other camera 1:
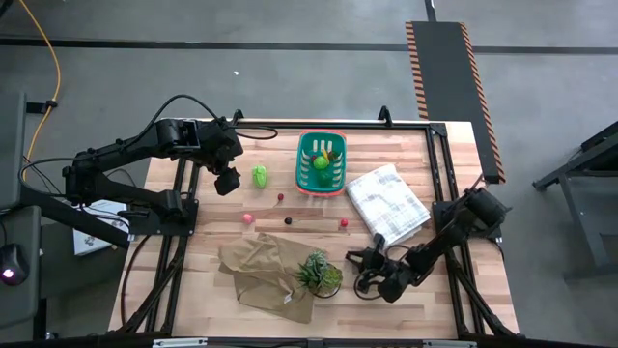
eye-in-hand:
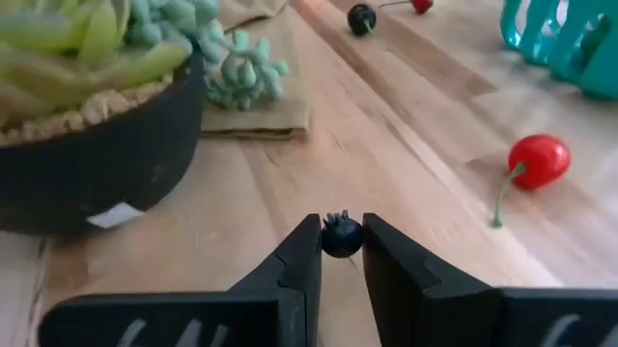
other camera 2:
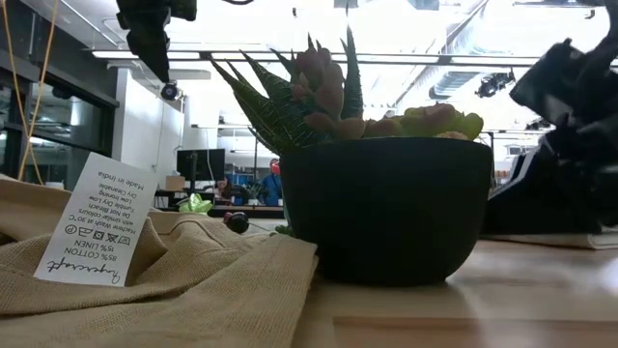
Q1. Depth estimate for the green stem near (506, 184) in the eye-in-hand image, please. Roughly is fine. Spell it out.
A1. fifteen centimetres

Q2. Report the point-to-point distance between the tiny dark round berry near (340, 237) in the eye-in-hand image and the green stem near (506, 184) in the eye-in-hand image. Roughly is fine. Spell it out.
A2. ten centimetres

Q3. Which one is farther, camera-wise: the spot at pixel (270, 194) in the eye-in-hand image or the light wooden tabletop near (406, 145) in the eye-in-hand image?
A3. the light wooden tabletop near (406, 145) in the eye-in-hand image

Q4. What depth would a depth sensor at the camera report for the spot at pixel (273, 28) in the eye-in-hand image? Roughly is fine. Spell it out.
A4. twenty-seven centimetres

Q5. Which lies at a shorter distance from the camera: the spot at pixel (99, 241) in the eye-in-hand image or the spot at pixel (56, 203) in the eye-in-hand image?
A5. the spot at pixel (56, 203) in the eye-in-hand image

